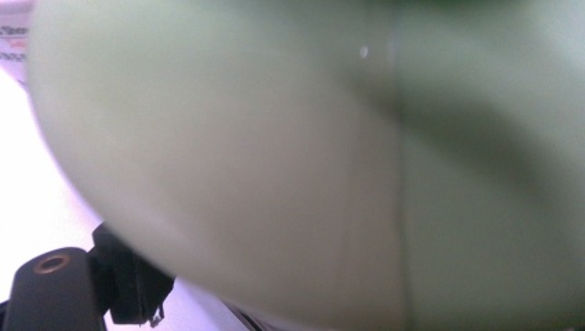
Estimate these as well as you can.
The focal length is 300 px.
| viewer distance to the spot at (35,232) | 0.207 m |
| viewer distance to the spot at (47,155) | 0.237 m |
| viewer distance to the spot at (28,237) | 0.205 m |
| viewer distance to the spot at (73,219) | 0.212 m |
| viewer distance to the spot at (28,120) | 0.254 m |
